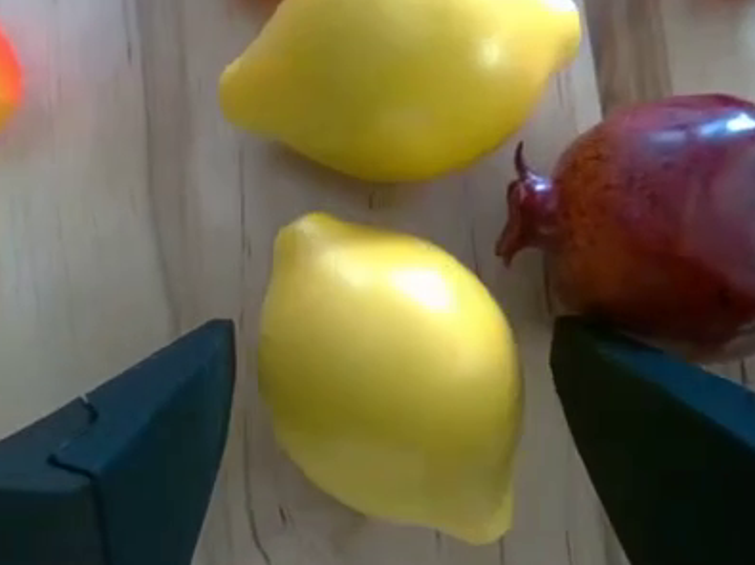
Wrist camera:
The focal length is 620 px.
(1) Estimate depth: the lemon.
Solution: Roughly 9 cm.
